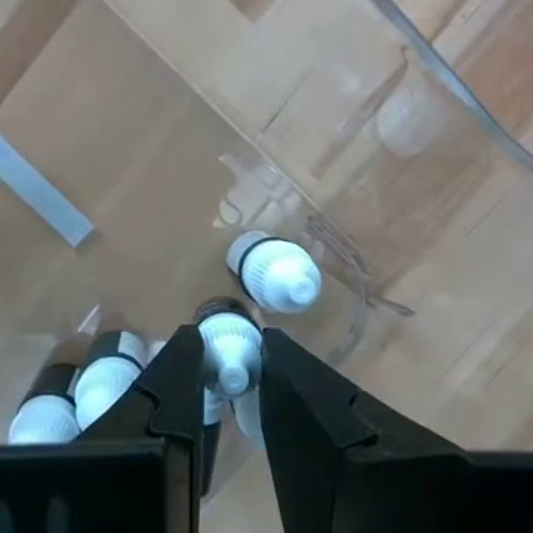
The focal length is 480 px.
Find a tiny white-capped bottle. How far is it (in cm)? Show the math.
Location: (273, 265)
Opposite edges: (250, 296), (300, 245)
Size in pixels = sqrt((300 - 250)^2 + (296 - 245)^2) = 71 px
True size: about 1.8 cm
Distance = focal length * true size / size in pixels = 480 * 1.8 / 71 = 12.2 cm
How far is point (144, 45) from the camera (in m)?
0.146
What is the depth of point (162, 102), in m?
0.149
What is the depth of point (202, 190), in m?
0.154
